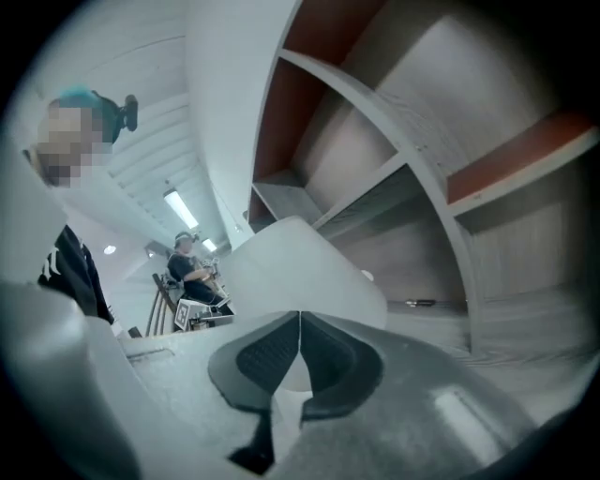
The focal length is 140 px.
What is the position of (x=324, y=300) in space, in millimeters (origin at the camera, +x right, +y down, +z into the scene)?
(23, 58, 132)

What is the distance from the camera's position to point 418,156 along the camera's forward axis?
93mm

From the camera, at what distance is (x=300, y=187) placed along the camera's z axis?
420 millimetres

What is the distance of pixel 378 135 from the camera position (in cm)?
19.5

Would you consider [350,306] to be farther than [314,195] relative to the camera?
No

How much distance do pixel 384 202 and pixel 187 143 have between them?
2328mm

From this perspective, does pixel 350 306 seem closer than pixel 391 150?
Yes

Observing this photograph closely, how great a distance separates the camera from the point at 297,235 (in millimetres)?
156

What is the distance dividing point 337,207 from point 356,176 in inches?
5.38

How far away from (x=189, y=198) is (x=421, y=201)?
3.126 metres

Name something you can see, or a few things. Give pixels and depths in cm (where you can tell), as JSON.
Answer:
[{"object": "shade", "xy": [300, 268], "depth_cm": 13.8}, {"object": "seated person", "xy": [187, 268]}]

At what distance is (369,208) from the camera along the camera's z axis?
279 mm

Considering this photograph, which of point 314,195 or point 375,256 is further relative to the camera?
point 314,195

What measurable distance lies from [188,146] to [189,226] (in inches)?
60.04

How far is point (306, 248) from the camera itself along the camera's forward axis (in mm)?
148

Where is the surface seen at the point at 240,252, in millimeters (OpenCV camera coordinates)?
(-65, 12, 142)

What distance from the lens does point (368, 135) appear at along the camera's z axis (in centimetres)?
20.6

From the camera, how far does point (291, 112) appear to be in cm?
22.1
